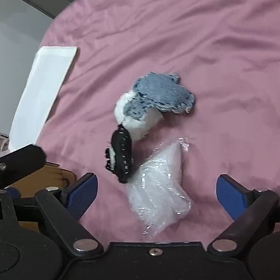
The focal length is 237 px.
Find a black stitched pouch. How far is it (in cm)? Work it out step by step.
Pixel: (121, 156)
Edge pixels: (117, 126), (120, 182)
Span in pixels = √((120 - 117)² + (182 - 126)²) = 56 px
Real span ≈ 5.3 cm
Distance = focal length × real span / span in pixels = 237 × 5.3 / 56 = 22.4 cm
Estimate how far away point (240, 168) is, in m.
0.180
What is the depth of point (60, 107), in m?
0.416
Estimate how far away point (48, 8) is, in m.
1.453
